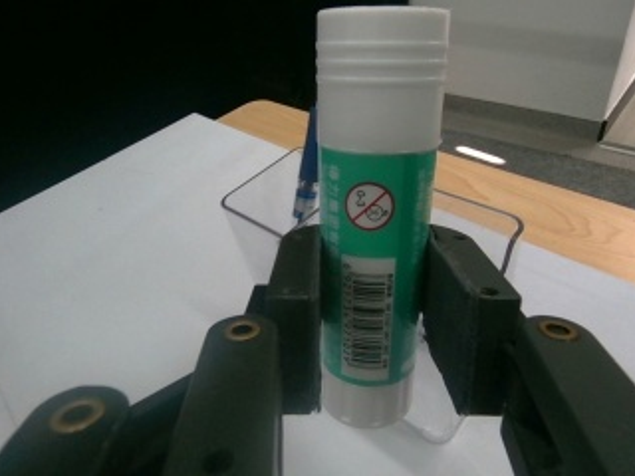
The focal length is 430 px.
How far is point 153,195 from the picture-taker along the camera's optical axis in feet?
1.382

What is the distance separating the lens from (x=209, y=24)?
1213 mm

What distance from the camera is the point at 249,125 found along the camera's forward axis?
543 millimetres

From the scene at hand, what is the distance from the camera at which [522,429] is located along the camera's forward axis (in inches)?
2.67

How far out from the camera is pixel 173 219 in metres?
0.388

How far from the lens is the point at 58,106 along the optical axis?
1.027 m

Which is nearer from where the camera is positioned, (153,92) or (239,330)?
(239,330)

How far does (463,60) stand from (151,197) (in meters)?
1.489

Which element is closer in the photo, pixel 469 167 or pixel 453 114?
pixel 469 167

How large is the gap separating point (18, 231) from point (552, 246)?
1.532ft

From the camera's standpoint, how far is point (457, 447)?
204 millimetres

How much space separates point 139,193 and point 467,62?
58.35 inches

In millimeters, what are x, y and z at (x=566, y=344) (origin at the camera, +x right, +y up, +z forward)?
(38, -16, 65)

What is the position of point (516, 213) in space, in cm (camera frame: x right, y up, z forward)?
(16.4, 2.0, 34.8)

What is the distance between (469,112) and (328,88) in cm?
176.0

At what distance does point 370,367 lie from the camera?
9.9 centimetres

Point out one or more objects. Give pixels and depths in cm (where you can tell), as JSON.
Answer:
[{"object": "holder", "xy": [256, 211]}, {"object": "blue pen", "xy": [306, 183], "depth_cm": 23.2}, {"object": "glue stick", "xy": [376, 221], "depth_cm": 8.4}]

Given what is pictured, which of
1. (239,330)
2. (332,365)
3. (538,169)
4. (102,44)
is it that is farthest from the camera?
(538,169)
